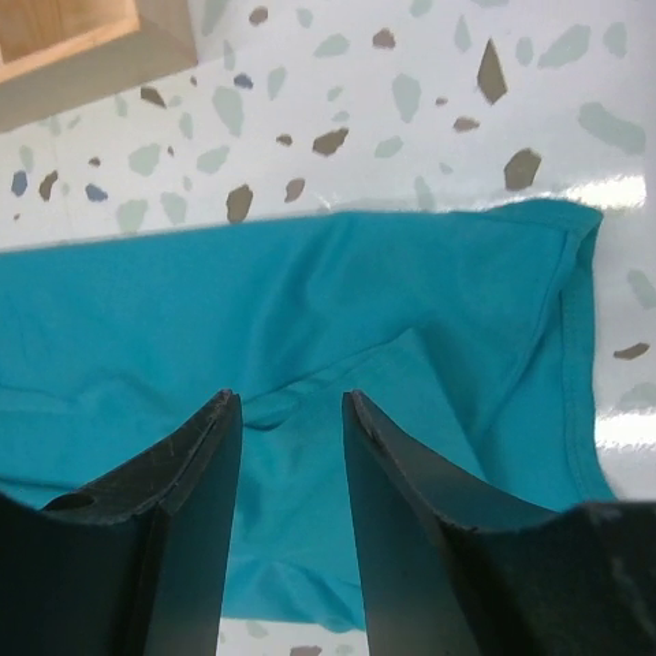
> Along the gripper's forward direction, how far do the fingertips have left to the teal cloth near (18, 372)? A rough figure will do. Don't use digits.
One hundred twenty-one millimetres.
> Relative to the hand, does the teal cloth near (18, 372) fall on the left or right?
Left.
